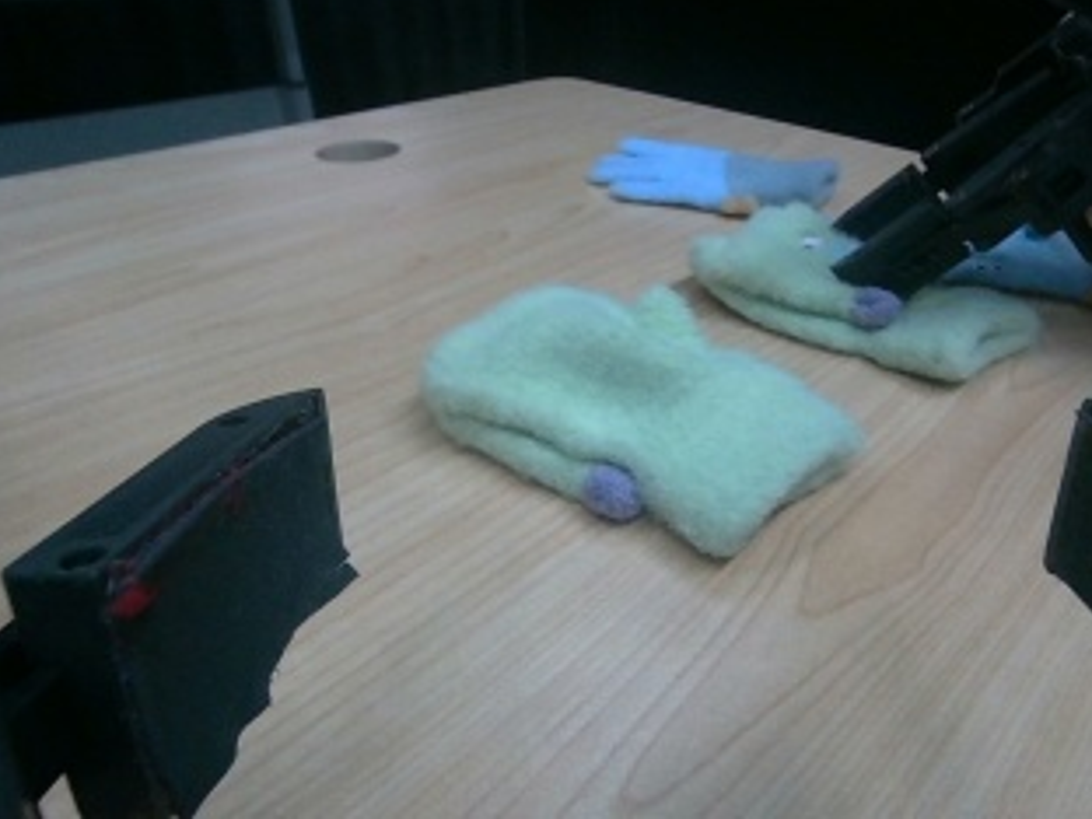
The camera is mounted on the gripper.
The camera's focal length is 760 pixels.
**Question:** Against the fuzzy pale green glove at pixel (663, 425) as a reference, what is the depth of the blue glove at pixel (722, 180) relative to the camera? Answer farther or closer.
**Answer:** farther

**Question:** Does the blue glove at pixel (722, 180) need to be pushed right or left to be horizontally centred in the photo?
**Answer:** left

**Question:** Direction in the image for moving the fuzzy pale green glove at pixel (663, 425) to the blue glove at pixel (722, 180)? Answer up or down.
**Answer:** up

